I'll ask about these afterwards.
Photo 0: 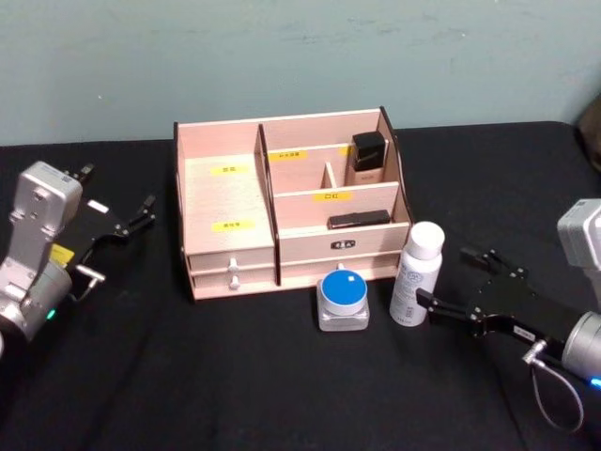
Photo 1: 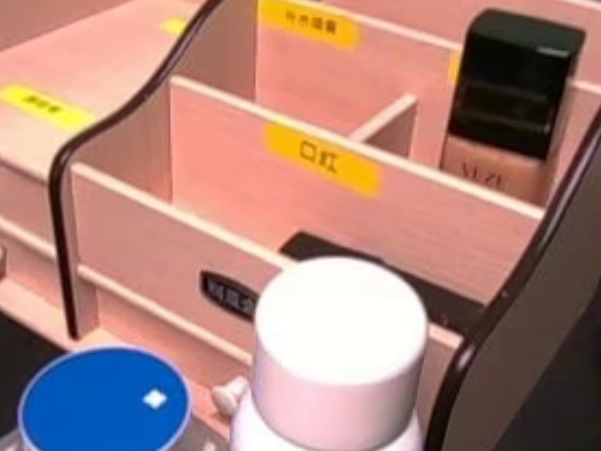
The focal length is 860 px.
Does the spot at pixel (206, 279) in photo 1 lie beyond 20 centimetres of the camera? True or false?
True
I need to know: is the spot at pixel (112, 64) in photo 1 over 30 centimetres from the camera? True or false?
True
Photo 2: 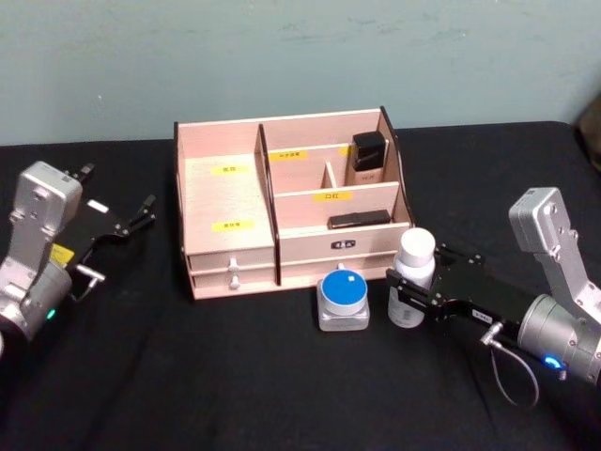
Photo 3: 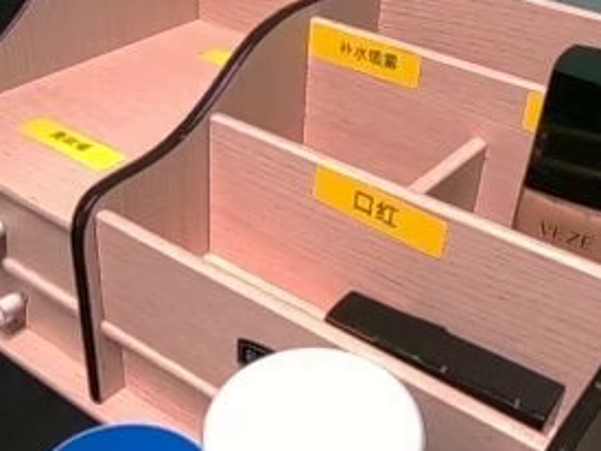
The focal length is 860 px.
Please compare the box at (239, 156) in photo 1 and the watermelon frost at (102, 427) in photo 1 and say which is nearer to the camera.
watermelon frost
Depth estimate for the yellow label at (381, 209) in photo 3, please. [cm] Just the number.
28
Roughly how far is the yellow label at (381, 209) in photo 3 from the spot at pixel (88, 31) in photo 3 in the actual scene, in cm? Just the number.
19
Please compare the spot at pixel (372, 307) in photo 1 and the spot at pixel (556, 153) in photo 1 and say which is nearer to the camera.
spot at pixel (372, 307) in photo 1
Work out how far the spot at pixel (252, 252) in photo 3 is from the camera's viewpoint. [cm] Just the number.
33
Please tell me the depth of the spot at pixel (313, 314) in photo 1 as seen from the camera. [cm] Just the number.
17
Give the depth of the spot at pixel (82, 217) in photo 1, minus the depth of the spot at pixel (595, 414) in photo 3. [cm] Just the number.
12
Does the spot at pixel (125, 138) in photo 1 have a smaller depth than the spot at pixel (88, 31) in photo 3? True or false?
True
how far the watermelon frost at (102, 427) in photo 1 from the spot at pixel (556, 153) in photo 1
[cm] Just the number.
19
